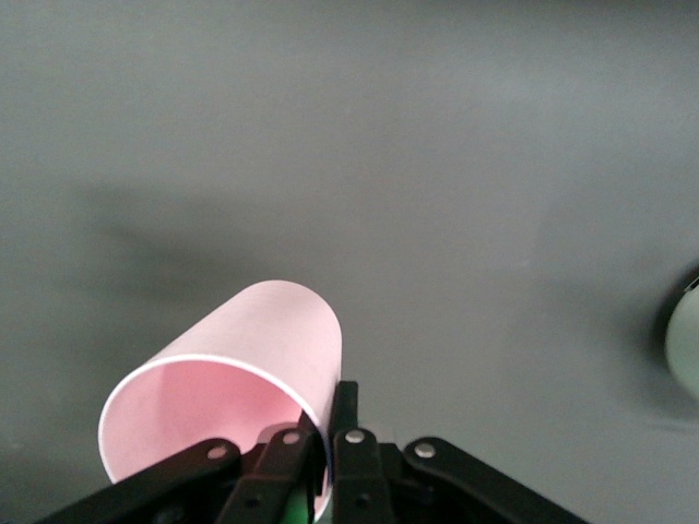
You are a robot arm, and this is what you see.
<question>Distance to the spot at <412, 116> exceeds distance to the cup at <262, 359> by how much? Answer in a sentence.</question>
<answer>The difference in camera distance, the spot at <412, 116> minus the cup at <262, 359>, is 36.5 cm.</answer>
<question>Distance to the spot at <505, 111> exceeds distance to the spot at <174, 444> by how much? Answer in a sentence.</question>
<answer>The difference in camera distance, the spot at <505, 111> minus the spot at <174, 444>, is 31.3 cm.</answer>
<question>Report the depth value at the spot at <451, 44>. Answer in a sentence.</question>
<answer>The range from the camera to the spot at <451, 44> is 48.1 cm.</answer>
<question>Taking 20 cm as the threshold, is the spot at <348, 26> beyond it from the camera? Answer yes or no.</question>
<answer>yes</answer>
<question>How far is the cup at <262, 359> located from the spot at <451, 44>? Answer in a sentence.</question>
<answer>Between the cup at <262, 359> and the spot at <451, 44>, the distance is 46.3 cm.</answer>
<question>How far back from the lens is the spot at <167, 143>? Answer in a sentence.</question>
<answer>From the viewpoint of this photo, the spot at <167, 143> is 53.6 cm away.</answer>
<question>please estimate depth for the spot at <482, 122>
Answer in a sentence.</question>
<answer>Relative to the camera, the spot at <482, 122> sits at a depth of 51.0 cm.</answer>
